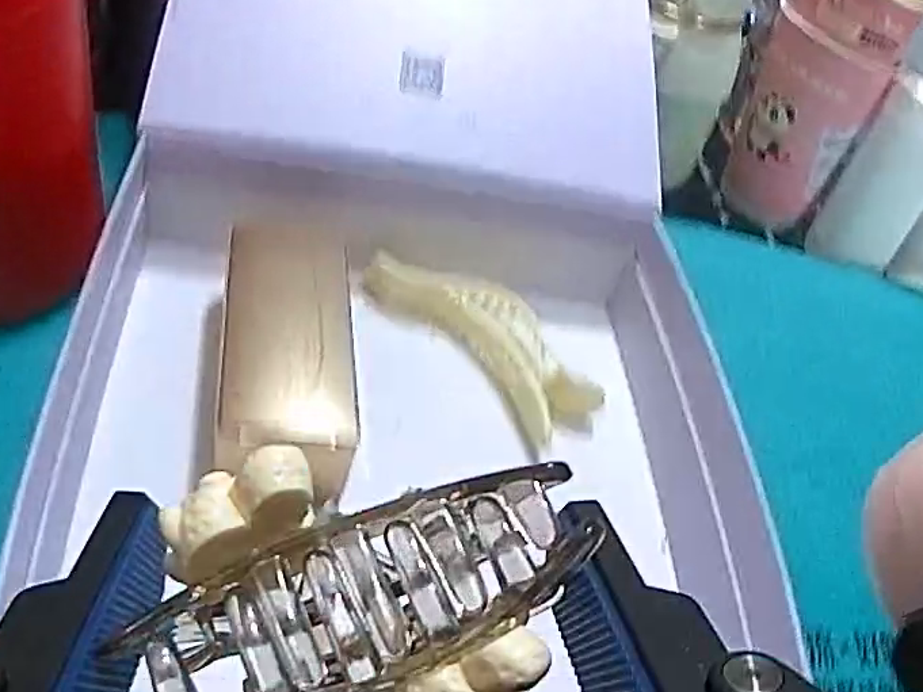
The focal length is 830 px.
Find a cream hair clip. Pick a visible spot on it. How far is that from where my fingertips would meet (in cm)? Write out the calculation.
Where the fingertips would meet: at (344, 512), depth ~ 13.1 cm
Cream hair clip: at (485, 336), depth ~ 33.1 cm
Forward = object depth - fingertip depth = 33.1 - 13.1 = 20.0 cm
Right of the fingertips ~ 5.6 cm
Down from the fingertips ~ -1.8 cm
Total distance = sqrt(forward**2 + right**2 + down**2) = sqrt(20.0**2 + 5.6**2 + (-1.8)**2) = 20.8 cm
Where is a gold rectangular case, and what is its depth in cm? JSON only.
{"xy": [290, 350], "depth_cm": 27.4}
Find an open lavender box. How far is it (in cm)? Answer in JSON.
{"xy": [689, 329], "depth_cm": 30.4}
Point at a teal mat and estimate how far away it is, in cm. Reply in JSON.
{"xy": [865, 316], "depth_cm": 40.5}
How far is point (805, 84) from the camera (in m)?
0.412
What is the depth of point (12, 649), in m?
0.081
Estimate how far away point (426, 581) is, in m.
0.090
